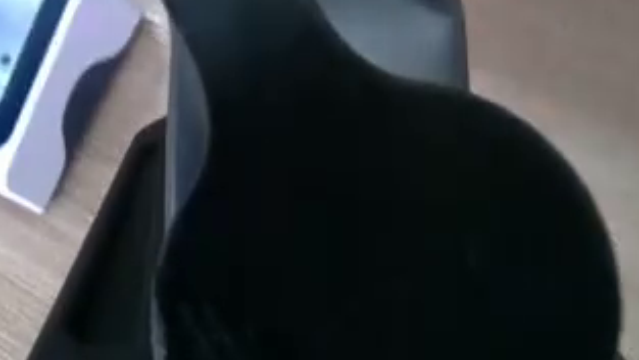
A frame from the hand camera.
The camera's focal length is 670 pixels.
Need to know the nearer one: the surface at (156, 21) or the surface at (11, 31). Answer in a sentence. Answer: The surface at (11, 31) is nearer.
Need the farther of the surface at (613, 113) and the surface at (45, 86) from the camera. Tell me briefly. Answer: Looks like the surface at (613, 113).
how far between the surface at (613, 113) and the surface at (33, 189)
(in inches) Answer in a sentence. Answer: I get 9.9 inches.
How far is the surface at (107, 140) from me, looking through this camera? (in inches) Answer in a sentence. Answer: The camera is 11.7 inches from the surface at (107, 140).
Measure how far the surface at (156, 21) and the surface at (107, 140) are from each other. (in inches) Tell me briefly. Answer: Around 2.5 inches.
